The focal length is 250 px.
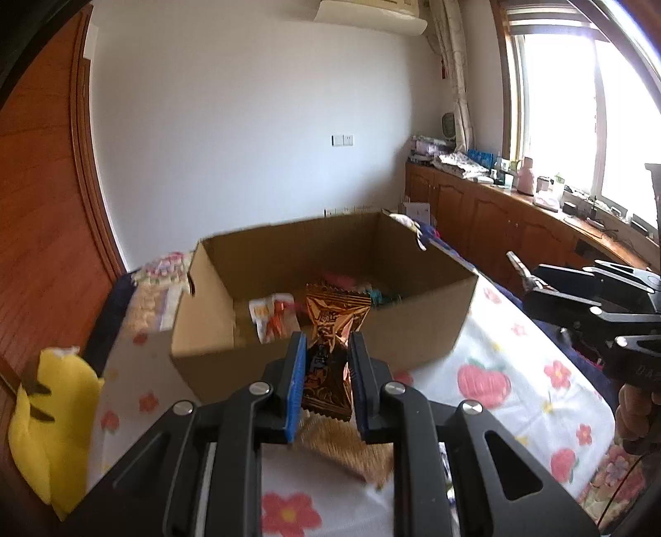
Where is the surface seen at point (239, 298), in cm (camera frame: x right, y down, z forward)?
(-14.8, 4.1, 40.5)

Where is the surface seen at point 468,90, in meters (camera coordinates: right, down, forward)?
(1.097, -1.438, 1.368)

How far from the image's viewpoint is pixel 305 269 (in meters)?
0.419

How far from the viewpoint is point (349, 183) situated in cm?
193.1

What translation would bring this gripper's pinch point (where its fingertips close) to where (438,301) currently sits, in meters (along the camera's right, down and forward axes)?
(0.102, -0.009, 0.089)

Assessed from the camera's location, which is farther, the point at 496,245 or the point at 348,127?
the point at 348,127

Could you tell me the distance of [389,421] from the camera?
6.7cm

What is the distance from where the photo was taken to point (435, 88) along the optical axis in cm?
163.7

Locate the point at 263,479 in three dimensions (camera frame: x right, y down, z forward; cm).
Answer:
(-6.0, 19.2, 17.3)

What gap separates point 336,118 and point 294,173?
0.528m

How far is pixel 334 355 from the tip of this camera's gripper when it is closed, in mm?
19

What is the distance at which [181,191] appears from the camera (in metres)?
1.556

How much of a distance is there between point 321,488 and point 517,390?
25.2cm

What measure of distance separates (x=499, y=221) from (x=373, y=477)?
1504mm

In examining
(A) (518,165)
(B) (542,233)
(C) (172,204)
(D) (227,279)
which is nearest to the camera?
(D) (227,279)

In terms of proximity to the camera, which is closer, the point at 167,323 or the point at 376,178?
the point at 167,323

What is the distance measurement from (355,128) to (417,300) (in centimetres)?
188.3

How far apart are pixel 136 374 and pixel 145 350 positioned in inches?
1.97

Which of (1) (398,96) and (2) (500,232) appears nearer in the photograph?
(2) (500,232)

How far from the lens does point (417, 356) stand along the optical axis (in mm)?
262

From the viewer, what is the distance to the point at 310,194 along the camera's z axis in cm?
189.3

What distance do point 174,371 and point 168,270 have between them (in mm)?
830

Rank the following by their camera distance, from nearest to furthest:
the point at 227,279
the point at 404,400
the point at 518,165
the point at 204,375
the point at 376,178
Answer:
the point at 404,400 → the point at 204,375 → the point at 227,279 → the point at 518,165 → the point at 376,178

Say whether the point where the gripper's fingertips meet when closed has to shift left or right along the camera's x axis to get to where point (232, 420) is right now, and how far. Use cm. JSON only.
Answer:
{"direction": "left", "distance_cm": 2.7}

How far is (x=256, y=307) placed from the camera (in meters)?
0.366

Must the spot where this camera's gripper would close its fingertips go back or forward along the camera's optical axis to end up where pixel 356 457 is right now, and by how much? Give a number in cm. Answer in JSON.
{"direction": "forward", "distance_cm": 5.0}

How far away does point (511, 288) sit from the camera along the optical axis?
1.221m
